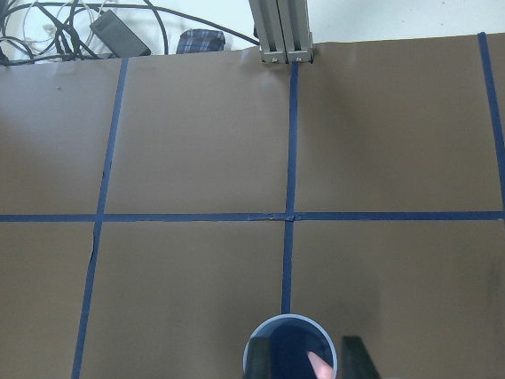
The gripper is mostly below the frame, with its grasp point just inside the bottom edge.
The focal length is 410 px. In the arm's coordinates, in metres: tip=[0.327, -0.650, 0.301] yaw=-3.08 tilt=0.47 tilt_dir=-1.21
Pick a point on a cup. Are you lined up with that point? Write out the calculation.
Cup: at (285, 377)
Where the gripper would land: (327, 362)
Error right in the image ≈ -0.047 m
Error up in the image ≈ -0.015 m
Image right, in the arm's axes = (cos(yaw), sin(yaw)) = (cos(-3.08), sin(-3.08)) = (-0.998, -0.062)
Image up, in the arm's axes = (-sin(yaw), cos(yaw)) = (0.062, -0.998)
Move = error right * image right + error up * image up = -0.047 * (-0.998, -0.062) + (-0.015) * (0.062, -0.998) = (0.046, 0.018) m
Target = tip + move = (0.327, -0.650) + (0.046, 0.018) = (0.373, -0.632) m
Length of the move = sqrt(0.046^2 + 0.018^2) = 0.049 m
Lined up (within 0.02 m)? 0.049 >= 0.02, so no
